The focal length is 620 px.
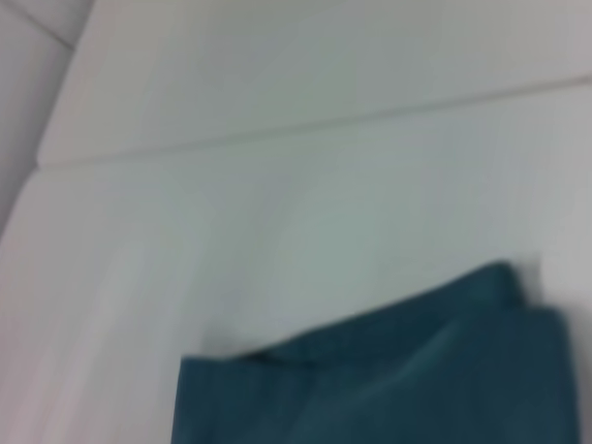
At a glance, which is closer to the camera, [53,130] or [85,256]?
[85,256]

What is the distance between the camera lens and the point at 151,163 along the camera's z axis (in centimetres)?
67.0

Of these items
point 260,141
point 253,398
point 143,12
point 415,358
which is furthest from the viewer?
point 143,12

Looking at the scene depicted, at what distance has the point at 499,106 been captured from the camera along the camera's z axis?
0.413m

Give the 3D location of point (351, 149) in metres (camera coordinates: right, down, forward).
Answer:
(0.043, -0.057, 0.486)

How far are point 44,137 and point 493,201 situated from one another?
68.6 centimetres

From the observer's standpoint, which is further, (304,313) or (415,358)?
(304,313)

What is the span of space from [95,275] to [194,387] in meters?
0.224

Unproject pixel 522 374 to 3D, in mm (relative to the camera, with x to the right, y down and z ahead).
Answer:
(118, 79, 328)

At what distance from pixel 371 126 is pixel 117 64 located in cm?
46.2

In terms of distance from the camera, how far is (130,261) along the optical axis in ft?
2.049

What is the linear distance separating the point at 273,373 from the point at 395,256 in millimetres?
120

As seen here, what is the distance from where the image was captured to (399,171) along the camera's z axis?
446 millimetres

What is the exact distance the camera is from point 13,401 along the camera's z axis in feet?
2.179

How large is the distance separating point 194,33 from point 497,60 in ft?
1.294

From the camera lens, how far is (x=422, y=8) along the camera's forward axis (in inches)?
19.45

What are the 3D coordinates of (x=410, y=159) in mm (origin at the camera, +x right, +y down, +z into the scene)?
(81, -44, 445)

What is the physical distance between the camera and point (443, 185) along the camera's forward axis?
418 mm

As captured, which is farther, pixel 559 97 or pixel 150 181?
pixel 150 181

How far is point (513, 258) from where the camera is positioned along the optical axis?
14.48 inches

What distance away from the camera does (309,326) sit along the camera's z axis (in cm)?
44.6

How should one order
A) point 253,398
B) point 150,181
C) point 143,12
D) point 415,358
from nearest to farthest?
point 415,358 < point 253,398 < point 150,181 < point 143,12

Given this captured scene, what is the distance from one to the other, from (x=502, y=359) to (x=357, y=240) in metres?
0.144
